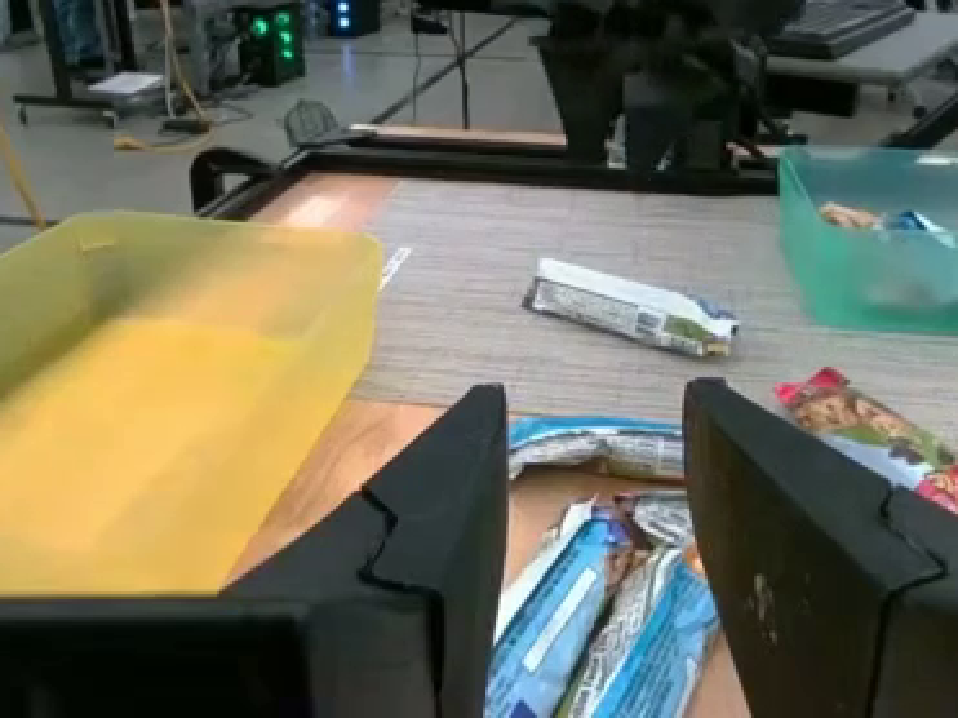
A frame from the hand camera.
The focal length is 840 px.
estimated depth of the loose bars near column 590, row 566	11.7 inches
